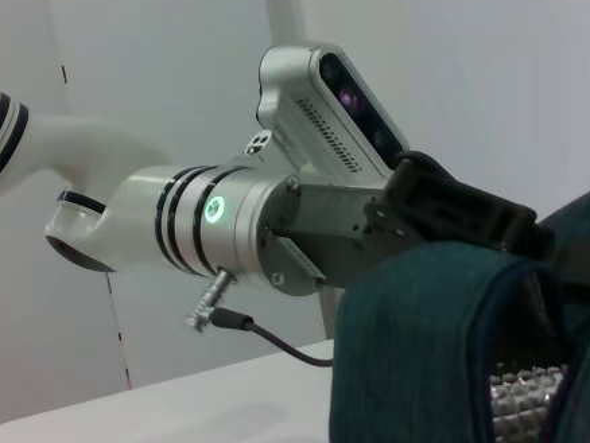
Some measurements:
The surface at [194, 364] has a depth from the camera of 157.1 centimeters.
In this image, the depth of the surface at [7, 69] is roughly 140.9 centimeters.
From the lens, the surface at [72, 439] is about 66.1 centimeters away.
